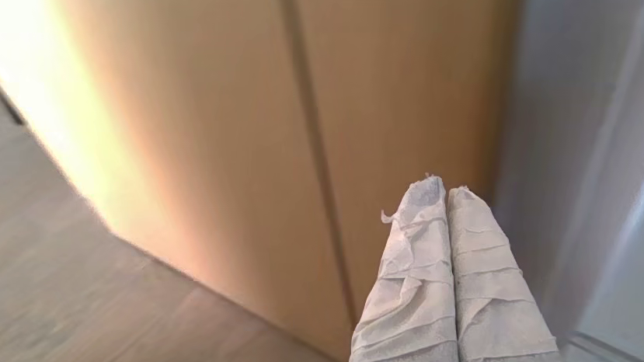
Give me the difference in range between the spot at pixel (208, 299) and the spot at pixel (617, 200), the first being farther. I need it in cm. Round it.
Approx. 59cm.
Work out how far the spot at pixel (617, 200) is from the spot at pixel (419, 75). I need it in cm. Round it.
Approx. 26cm.
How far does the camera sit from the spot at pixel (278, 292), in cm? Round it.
Approx. 84cm.
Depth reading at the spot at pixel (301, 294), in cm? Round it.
Approx. 78cm.
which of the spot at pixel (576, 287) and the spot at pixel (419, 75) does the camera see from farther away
The spot at pixel (576, 287).
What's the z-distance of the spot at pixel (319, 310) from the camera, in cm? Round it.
Approx. 78cm.
